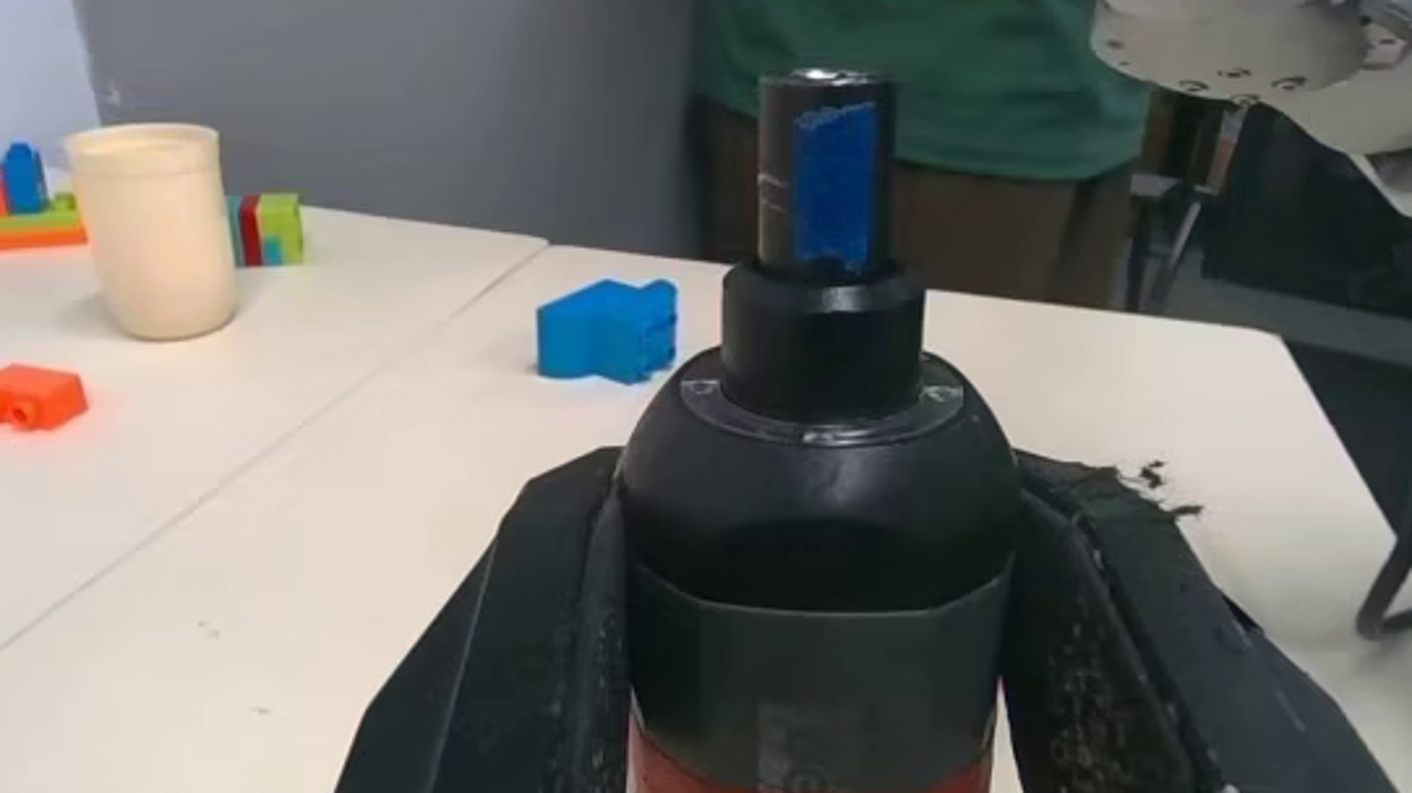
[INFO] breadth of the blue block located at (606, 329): 6.0 cm
